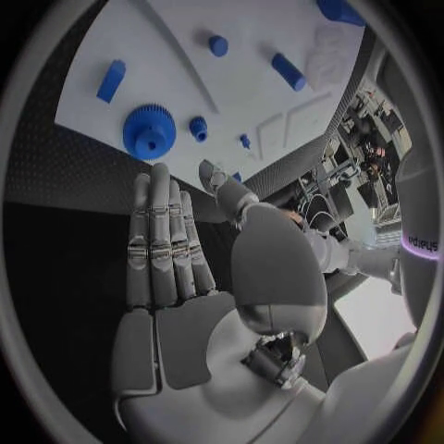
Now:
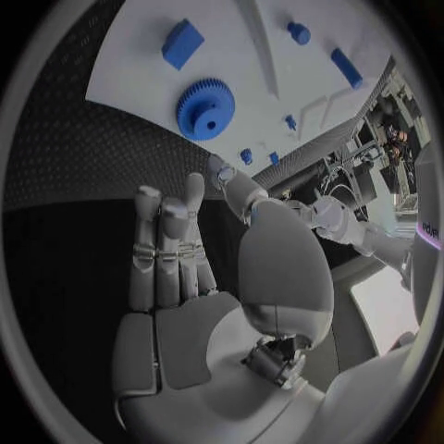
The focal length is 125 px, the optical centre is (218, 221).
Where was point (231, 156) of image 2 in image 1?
[189, 176]
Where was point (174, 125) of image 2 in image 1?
[122, 146]
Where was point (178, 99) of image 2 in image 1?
[124, 124]
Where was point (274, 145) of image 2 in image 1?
[234, 166]
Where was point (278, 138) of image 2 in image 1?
[237, 158]
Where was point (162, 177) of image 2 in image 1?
[122, 193]
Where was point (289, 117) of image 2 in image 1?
[243, 136]
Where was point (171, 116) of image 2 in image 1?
[119, 138]
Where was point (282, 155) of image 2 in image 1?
[246, 177]
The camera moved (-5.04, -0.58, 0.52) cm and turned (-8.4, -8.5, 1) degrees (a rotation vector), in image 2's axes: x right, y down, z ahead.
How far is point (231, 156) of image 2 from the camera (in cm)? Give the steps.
Match in image 1: (189, 176)
Lens distortion: too large to triangulate
Depth by eye ≈ 22.3 cm
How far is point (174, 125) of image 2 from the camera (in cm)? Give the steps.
Match in image 1: (122, 146)
Lens distortion: too large to triangulate
Depth by eye ≈ 11.3 cm
